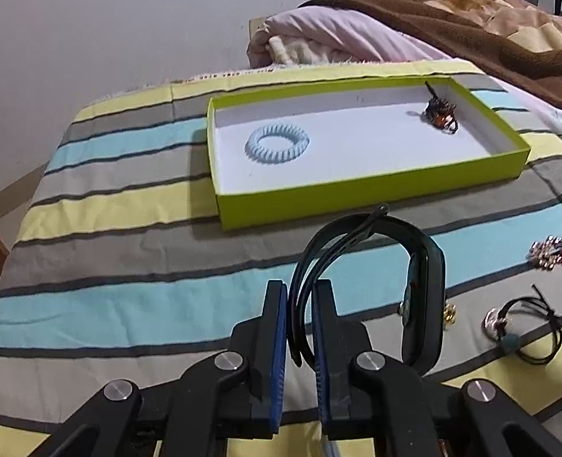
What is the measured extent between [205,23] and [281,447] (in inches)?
54.74

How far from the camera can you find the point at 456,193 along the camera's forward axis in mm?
274

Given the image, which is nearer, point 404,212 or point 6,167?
point 404,212

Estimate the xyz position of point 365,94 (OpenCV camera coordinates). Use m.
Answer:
(0.091, -0.144, 0.362)

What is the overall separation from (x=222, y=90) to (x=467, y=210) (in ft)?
1.009

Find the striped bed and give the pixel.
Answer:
(119, 257)

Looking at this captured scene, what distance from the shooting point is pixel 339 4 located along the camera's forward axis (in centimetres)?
65.9

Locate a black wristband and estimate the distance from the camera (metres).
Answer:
(422, 303), 0.112 metres

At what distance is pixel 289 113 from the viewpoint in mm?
360

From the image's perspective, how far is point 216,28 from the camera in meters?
1.233

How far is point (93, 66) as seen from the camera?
101.3cm

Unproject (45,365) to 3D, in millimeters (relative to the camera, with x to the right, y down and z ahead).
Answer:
(-153, 92, 185)

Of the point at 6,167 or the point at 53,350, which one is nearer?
the point at 53,350

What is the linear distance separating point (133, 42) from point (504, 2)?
140.3 centimetres

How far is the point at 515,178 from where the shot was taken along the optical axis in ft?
0.937

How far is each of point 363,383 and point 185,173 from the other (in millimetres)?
269

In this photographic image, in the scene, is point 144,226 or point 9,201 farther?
point 9,201

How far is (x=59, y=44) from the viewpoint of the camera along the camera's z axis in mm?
884

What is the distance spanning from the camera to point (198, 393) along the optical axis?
0.067m
